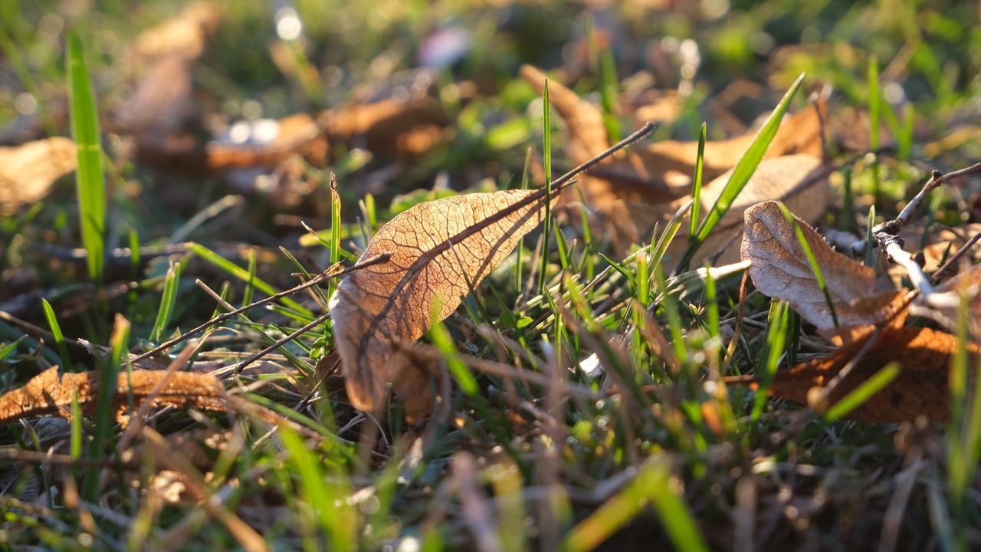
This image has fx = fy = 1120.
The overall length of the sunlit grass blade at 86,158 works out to 0.055 metres.
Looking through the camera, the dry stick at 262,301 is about 0.194 metres away.
